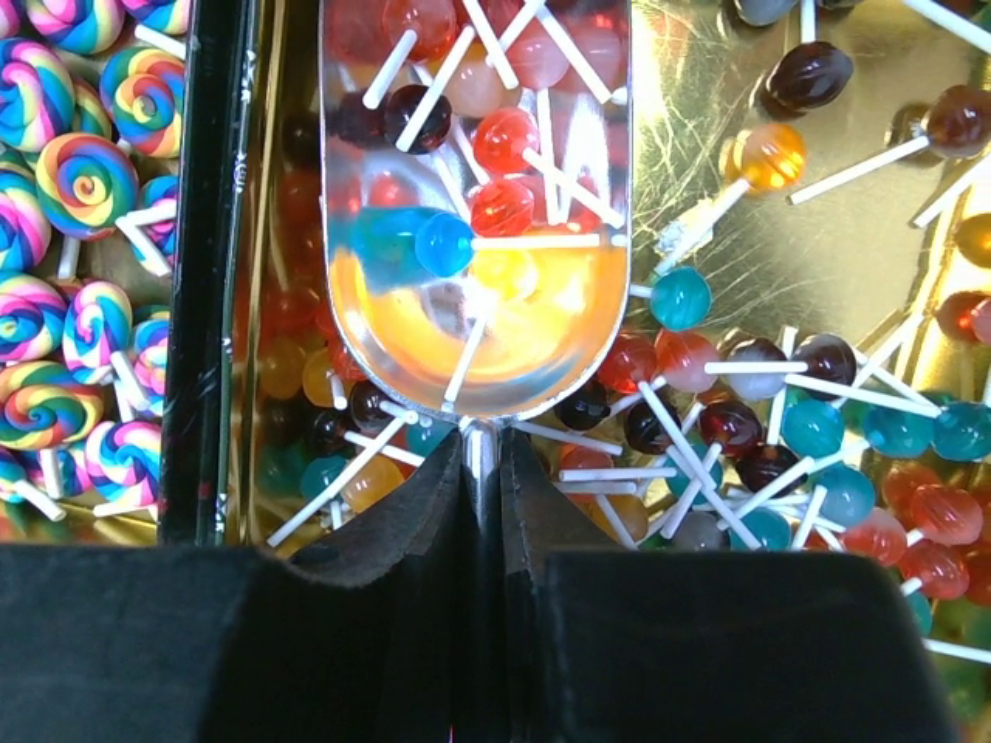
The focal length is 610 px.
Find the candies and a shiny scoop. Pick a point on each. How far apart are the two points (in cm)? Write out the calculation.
Candies: at (445, 242), depth ~ 12.1 cm
Shiny scoop: at (519, 373), depth ~ 11.8 cm
Offset in the image plane ~ 3.0 cm
Depth offset = 12.1 - 11.8 = 0.3 cm
Straight-line distance = sqrt(offset in the image plane**2 + depth offset**2) = sqrt(3.0**2 + 0.3**2) = 3.0 cm
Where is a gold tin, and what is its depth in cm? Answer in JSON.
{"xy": [713, 70], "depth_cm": 14.2}
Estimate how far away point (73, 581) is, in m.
0.03
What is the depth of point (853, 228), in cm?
14.4
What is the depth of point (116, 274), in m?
0.17
